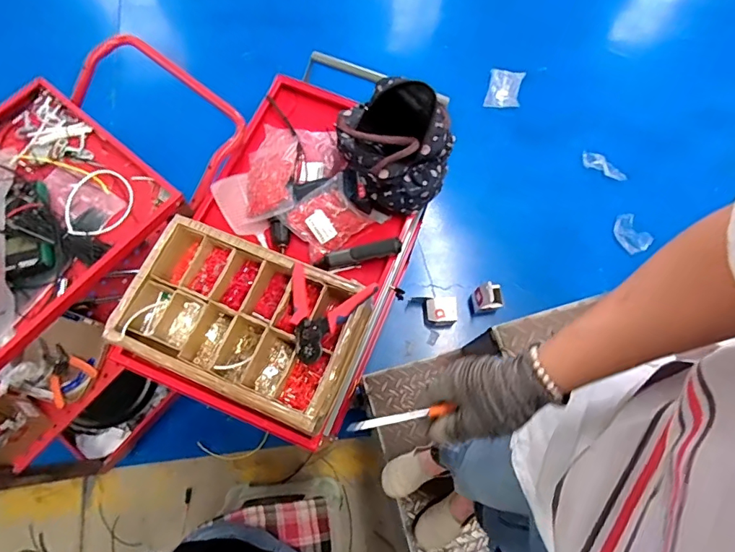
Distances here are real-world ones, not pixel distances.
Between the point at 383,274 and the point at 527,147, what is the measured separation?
54.52 inches

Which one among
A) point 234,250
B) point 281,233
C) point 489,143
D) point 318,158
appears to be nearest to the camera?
point 234,250

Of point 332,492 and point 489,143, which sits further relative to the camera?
point 489,143

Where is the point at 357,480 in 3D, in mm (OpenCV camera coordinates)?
(-37, 711, 1613)

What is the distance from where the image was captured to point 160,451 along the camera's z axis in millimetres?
1624

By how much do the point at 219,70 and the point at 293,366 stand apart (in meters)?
2.21

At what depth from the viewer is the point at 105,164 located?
0.90 m

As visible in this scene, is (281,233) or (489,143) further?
(489,143)

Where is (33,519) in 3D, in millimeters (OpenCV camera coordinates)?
(-1079, 788, 1495)

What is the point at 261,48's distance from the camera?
93.12 inches

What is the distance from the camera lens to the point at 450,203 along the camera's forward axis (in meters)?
1.96

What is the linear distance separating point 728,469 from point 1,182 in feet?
3.45

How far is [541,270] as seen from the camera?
1.91m

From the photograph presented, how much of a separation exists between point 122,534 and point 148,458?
0.792 feet

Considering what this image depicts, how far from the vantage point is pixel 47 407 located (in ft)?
3.49

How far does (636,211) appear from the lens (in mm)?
1877

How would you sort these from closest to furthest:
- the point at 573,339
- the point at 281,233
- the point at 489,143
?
the point at 573,339, the point at 281,233, the point at 489,143

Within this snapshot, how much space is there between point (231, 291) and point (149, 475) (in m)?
1.12

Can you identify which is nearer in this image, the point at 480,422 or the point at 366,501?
the point at 480,422

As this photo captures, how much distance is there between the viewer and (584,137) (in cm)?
199.3

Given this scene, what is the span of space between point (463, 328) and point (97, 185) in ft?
4.24

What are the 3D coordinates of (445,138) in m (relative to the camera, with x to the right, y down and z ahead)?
(0.144, -0.253, 0.851)

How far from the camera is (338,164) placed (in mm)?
990
